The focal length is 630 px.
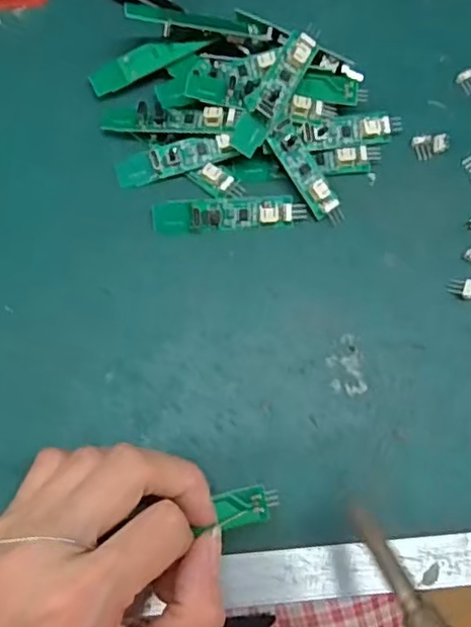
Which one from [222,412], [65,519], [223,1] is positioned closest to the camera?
[65,519]

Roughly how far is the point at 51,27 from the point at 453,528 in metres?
0.291

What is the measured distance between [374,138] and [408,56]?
5.1 cm

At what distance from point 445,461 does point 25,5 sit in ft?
0.954

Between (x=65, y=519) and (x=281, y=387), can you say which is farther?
(x=281, y=387)

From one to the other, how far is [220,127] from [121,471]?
0.157m

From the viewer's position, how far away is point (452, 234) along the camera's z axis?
11.52 inches

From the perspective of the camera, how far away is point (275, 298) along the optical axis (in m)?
0.283

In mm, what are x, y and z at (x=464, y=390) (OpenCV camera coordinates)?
(99, 34, 276)

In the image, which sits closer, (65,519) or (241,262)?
(65,519)

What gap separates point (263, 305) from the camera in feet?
0.925

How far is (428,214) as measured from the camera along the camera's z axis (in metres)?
0.294

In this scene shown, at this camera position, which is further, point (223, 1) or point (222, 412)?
point (223, 1)

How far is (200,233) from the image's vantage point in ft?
0.935

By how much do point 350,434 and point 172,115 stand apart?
0.533ft

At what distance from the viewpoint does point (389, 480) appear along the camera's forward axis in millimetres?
259

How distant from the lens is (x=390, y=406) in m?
0.271

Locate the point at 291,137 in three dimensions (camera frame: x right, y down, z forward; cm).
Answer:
(2.5, -7.9, 28.2)

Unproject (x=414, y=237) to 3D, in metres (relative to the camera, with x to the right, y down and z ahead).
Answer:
(0.082, -0.035, 0.291)

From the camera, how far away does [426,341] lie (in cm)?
28.1

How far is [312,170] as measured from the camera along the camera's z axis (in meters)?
0.286

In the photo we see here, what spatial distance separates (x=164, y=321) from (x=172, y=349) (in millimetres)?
13

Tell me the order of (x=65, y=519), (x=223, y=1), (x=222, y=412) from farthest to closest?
(x=223, y=1)
(x=222, y=412)
(x=65, y=519)
